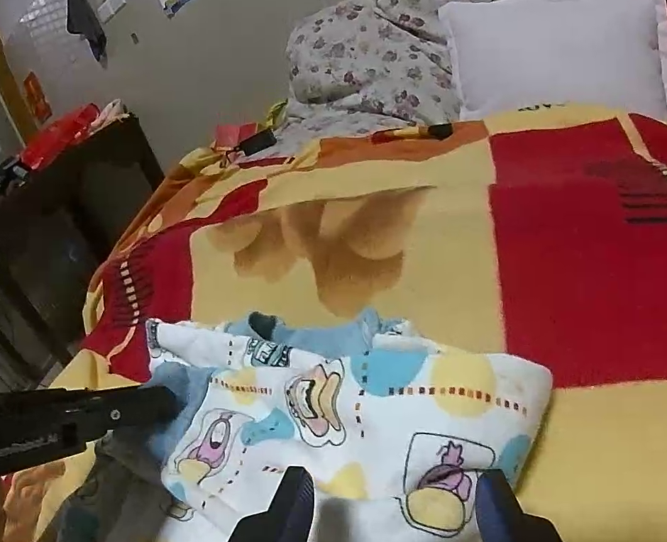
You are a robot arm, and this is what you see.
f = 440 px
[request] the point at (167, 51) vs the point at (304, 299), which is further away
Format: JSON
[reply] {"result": "point at (167, 51)"}
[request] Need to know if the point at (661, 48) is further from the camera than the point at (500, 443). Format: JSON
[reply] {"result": true}
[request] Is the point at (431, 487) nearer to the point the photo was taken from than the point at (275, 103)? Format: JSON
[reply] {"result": true}
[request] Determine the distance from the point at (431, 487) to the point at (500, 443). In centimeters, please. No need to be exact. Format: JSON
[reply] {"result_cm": 3}
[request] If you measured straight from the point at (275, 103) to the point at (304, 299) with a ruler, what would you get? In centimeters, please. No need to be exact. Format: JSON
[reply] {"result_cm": 128}
